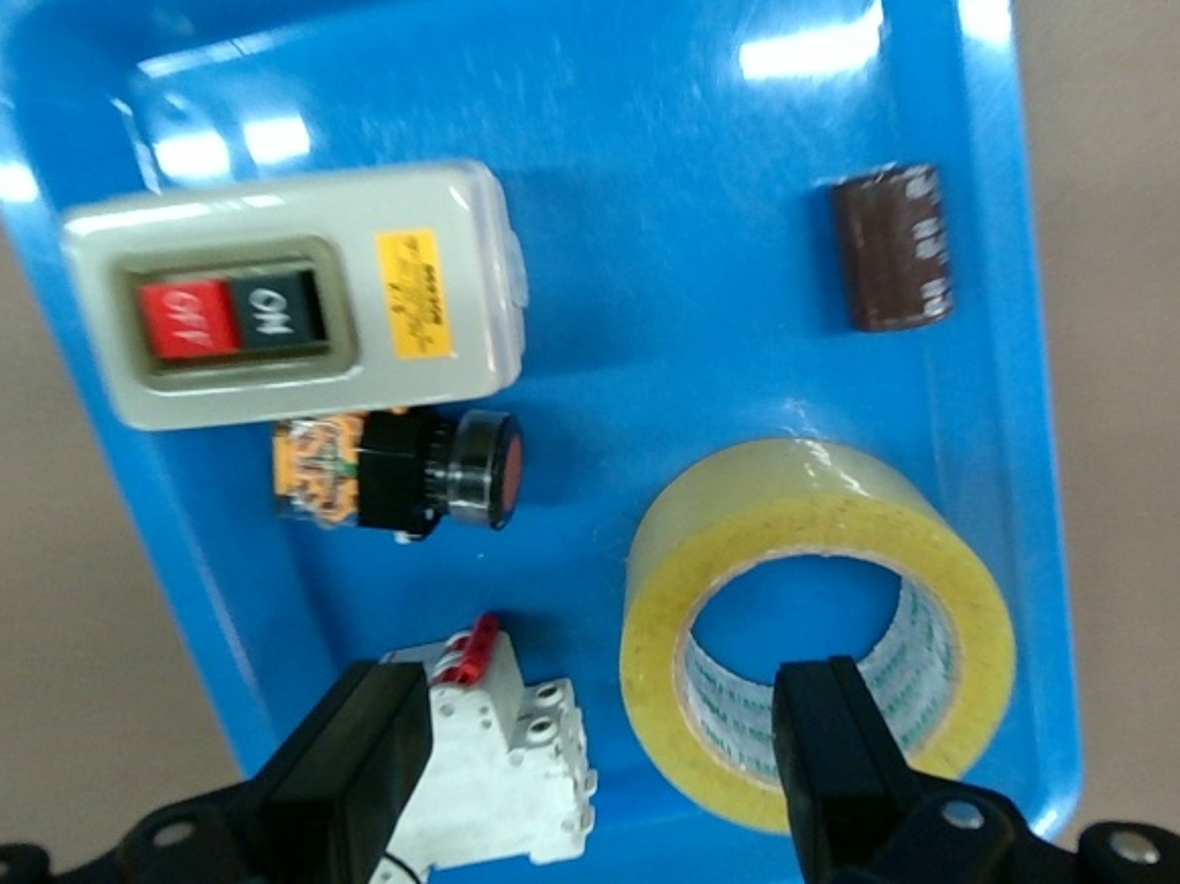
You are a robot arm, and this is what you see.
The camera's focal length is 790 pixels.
How wide is the small brown capacitor, so I know how far to open the claw? [centimetres] 2.9
The black push button is how far from the camera? [centimetres] 21.9
Distance from camera: which is greater, the tape or the small brown capacitor? tape
Okay, and how long is the small brown capacitor? [centimetres] 4.3
Please tell me the depth of the grey switch box as seen from the camera. [centimetres] 18.3
What is the distance between the camera and the white breaker? [centimetres] 24.1
